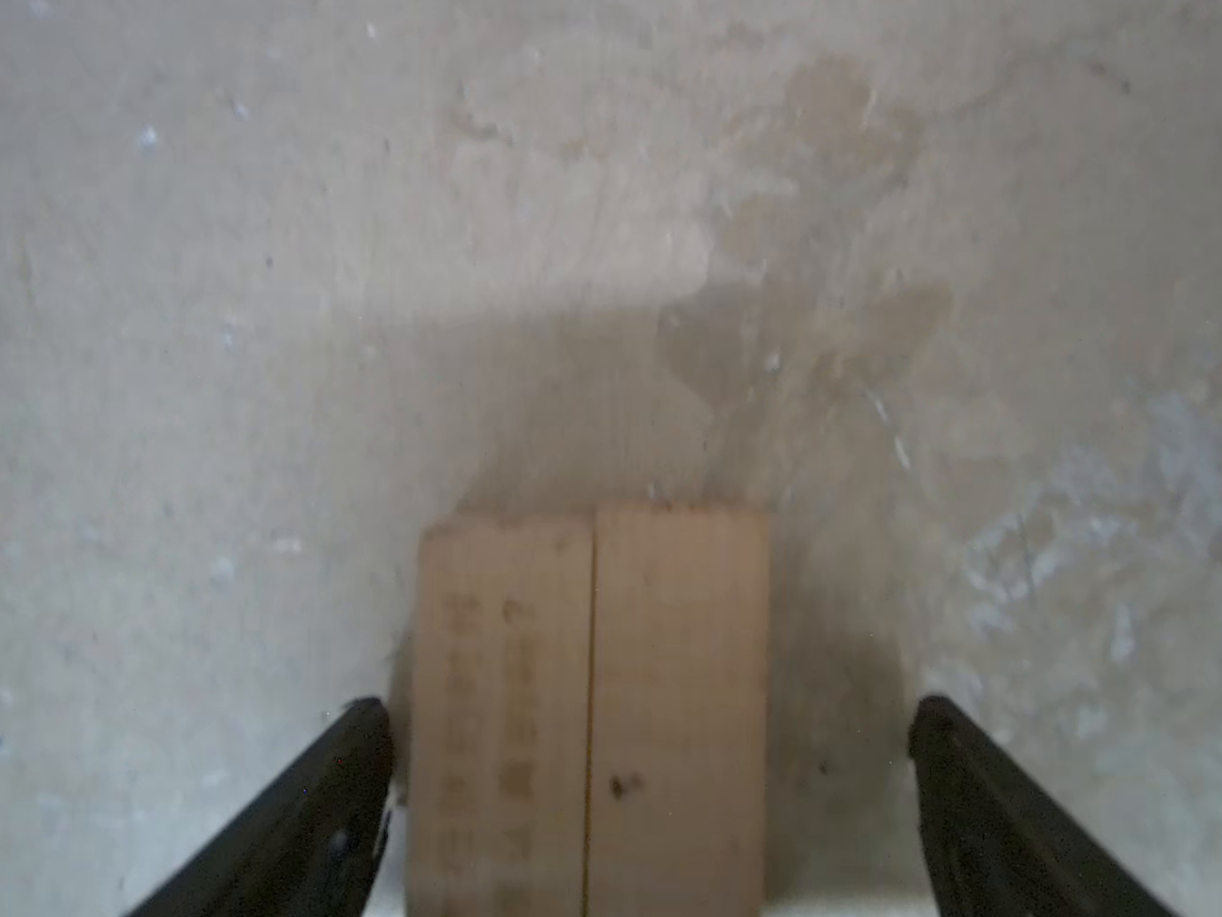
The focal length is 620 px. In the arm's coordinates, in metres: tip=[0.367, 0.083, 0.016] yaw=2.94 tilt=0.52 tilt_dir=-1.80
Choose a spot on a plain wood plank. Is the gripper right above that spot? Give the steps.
Plain wood plank: pixel (679, 626)
Going straight down, the gripper lands at: (643, 737)
Gap right in the image ~ 0.005 m
Gap up in the image ~ 0.019 m
Image right, in the arm's axes = (cos(yaw), sin(yaw)) = (cos(2.94), sin(2.94)) = (-0.980, 0.200)
Image up, in the arm's axes = (-sin(yaw), cos(yaw)) = (-0.200, -0.980)
Move = gap right * image right + gap up * image up = 0.005 * (-0.980, 0.200) + 0.019 * (-0.200, -0.980) = (-0.009, -0.018) m
New position = tip + move = (0.367, 0.083) + (-0.009, -0.018) = (0.358, 0.065) m
Distance to move = sqrt((-0.009)**2 + (-0.018)**2) = 0.02012 m
Lined up (within 0.02 m)? 0.02012 >= 0.02, so no
